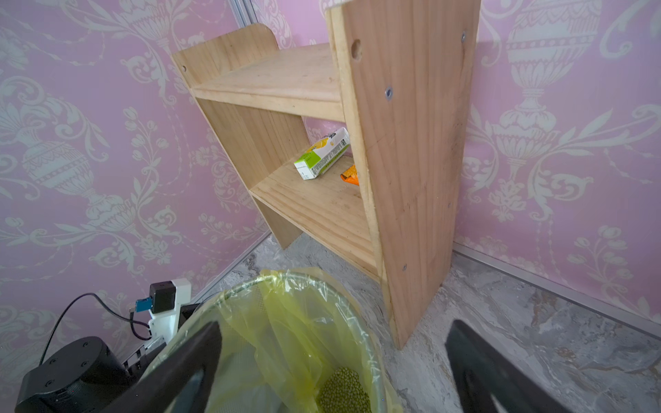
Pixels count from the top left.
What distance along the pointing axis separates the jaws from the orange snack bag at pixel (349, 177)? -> 34.1 centimetres
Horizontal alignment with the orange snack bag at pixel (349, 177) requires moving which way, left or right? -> Right
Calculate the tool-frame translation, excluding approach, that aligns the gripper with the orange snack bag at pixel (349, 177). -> 3.2 centimetres to the right, then 6.4 centimetres down
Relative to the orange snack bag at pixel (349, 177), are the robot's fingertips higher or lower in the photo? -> Lower
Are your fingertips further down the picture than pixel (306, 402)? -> No
